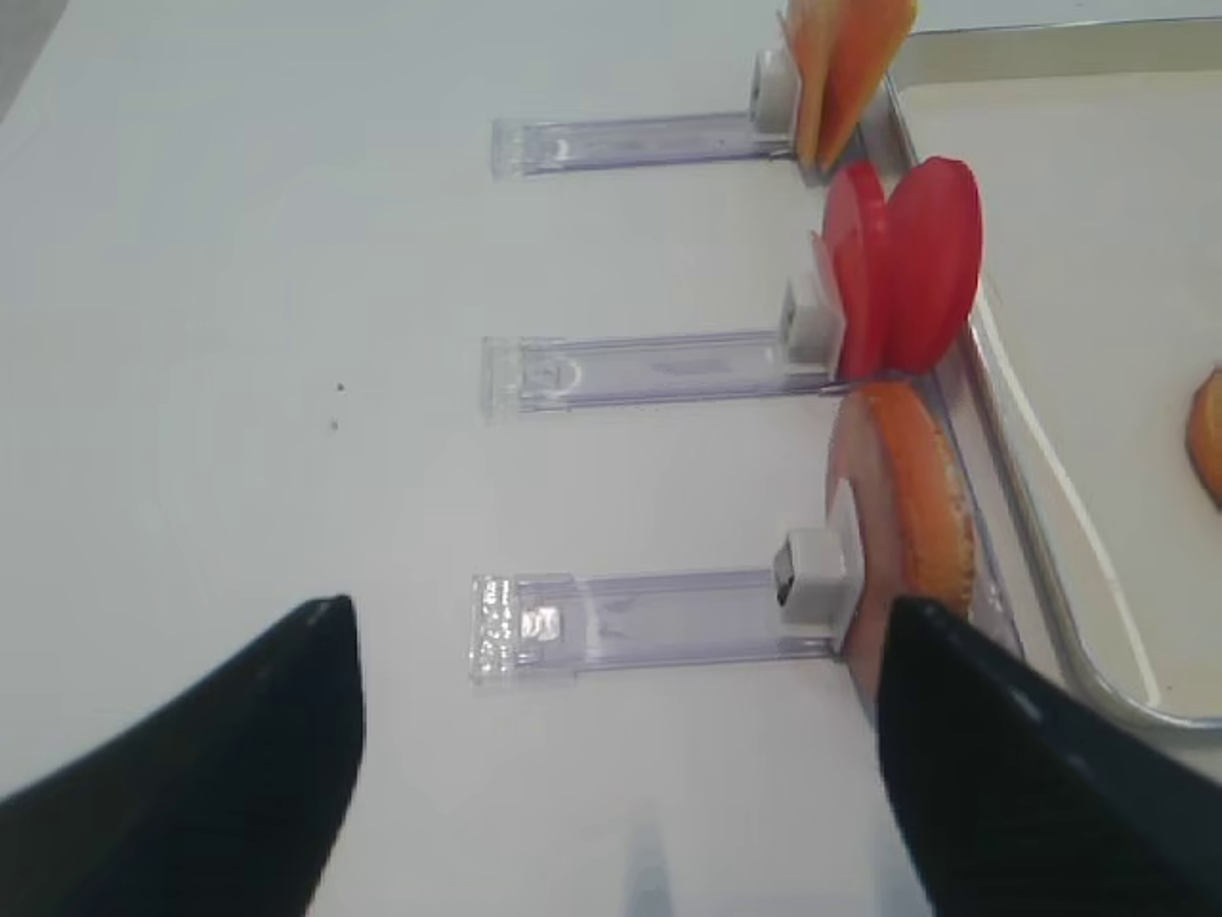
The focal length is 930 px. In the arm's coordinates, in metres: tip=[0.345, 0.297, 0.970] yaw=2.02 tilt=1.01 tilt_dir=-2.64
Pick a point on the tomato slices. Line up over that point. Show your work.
Tomato slices: pixel (907, 258)
Going straight down, the gripper lands at: (665, 902)
Gap right in the image ≈ 0.099 m
Gap up in the image ≈ 0.198 m
Image right, in the arm's axes = (cos(yaw), sin(yaw)) = (cos(2.02), sin(2.02)) = (-0.434, 0.901)
Image up, in the arm's axes = (-sin(yaw), cos(yaw)) = (-0.901, -0.434)
Move = gap right · image right + gap up · image up = 0.099 · (-0.434, 0.901) + 0.198 · (-0.901, -0.434) = (-0.221, 0.003) m
New position = tip + move = (0.345, 0.297) + (-0.221, 0.003) = (0.124, 0.300) m
Distance to move = √((-0.221)² + 0.003²) = 0.221 m
Already lined up (within 0.02 m)? 0.221 ≥ 0.02, so no
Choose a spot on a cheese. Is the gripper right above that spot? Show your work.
Cheese: pixel (841, 58)
Going straight down, the gripper lands at: (665, 902)
Gap right in the image ≈ 0.097 m
Gap up in the image ≈ 0.336 m
Image right, in the arm's axes = (cos(yaw), sin(yaw)) = (cos(2.02), sin(2.02)) = (-0.434, 0.901)
Image up, in the arm's axes = (-sin(yaw), cos(yaw)) = (-0.901, -0.434)
Move = gap right · image right + gap up · image up = 0.097 · (-0.434, 0.901) + 0.336 · (-0.901, -0.434) = (-0.345, -0.058) m
New position = tip + move = (0.345, 0.297) + (-0.345, -0.058) = (0.000, 0.239) m
Distance to move = √((-0.345)² + (-0.058)²) = 0.350 m
Lined up (within 0.02 m)? 0.350 ≥ 0.02, so no
